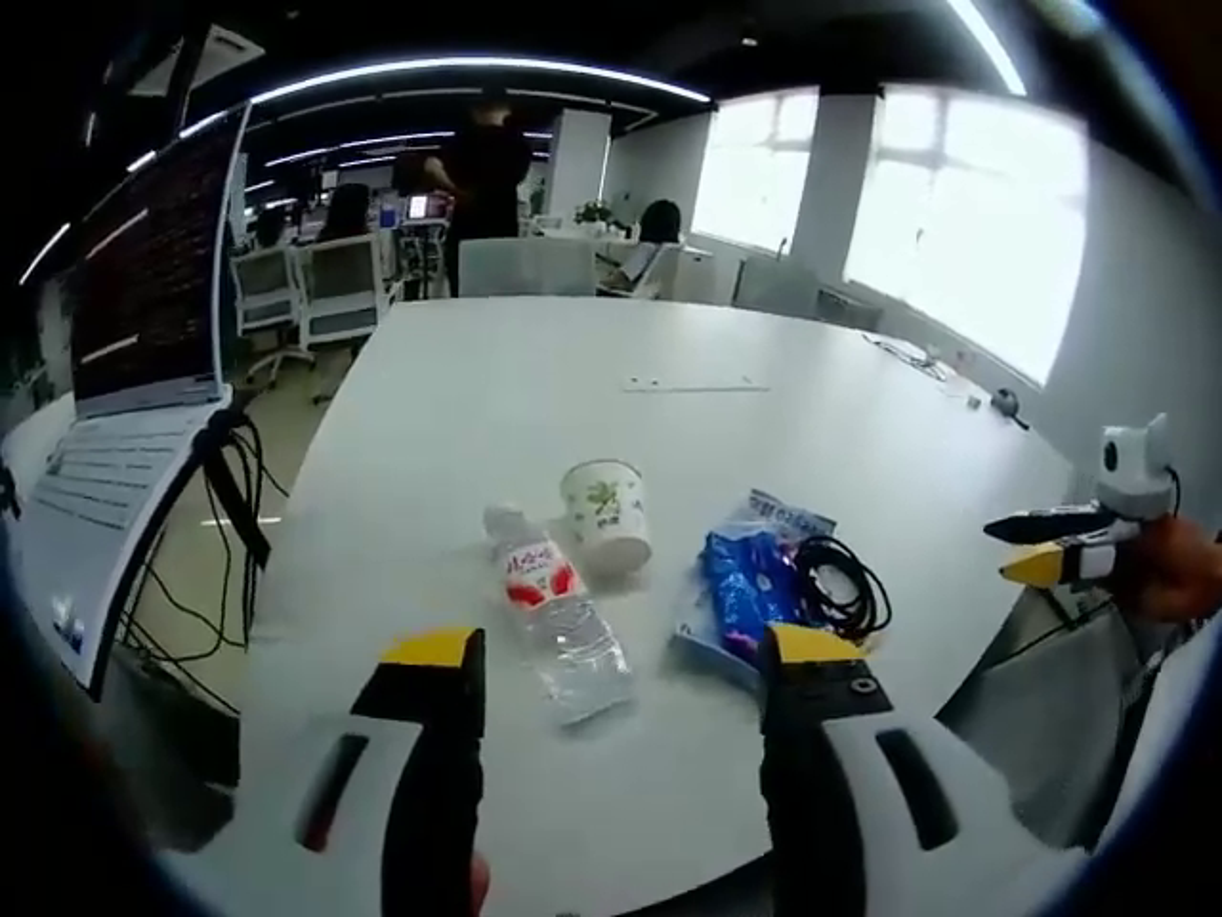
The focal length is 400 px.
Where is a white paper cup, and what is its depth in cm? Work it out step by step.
Pixel: (608, 512)
Opposite edges: (597, 462), (612, 577)
Size in the image = sqrt((612 - 597)**2 + (577 - 462)**2) = 116 px
Actual size ~ 9.7 cm
Distance from the camera = focal length * actual size / size in the image = 400 * 9.7 / 116 = 33.4 cm
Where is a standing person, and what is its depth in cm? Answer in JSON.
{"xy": [487, 172], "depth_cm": 157.5}
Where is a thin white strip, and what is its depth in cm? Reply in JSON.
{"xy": [697, 384], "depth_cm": 67.5}
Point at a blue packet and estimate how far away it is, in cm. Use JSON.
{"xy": [737, 589], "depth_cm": 29.8}
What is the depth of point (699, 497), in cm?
42.5
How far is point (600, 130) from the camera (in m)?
4.66
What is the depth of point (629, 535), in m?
0.29
